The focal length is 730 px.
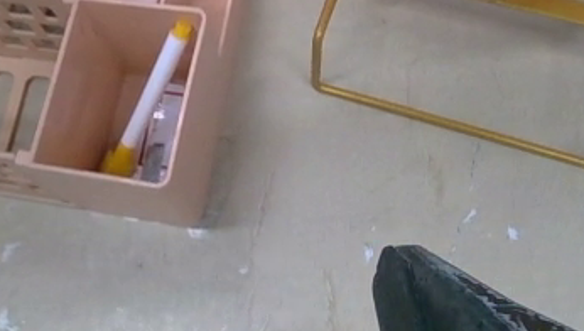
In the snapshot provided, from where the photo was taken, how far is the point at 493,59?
0.402 m

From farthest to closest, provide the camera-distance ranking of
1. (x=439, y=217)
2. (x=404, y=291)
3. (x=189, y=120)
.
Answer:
(x=439, y=217) > (x=189, y=120) > (x=404, y=291)

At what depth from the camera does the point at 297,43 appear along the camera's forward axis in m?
0.410

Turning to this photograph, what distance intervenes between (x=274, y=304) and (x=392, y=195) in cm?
8.3

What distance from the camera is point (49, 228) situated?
0.384m

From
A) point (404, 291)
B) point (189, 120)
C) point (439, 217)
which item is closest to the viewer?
point (404, 291)

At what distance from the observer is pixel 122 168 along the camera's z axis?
1.193 feet

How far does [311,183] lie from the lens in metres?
0.387

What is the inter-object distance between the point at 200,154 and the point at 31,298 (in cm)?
12.3

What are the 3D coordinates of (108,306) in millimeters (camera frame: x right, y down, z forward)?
(-96, 73, 372)

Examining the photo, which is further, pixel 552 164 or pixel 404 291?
pixel 552 164

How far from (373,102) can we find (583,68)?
11.1cm

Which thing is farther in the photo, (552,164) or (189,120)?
(552,164)

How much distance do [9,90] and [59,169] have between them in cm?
13.1

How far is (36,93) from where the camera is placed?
0.404m

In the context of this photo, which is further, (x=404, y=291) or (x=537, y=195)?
(x=537, y=195)

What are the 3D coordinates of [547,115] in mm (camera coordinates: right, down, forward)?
(131, -26, 392)

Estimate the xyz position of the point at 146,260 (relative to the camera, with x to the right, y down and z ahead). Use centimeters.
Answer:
(-7.8, 5.0, 37.8)

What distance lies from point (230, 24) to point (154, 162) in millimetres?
83

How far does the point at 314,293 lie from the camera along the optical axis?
0.371 meters

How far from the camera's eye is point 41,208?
38.7 centimetres

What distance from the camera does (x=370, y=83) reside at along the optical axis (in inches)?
15.81

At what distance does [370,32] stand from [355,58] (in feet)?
0.058
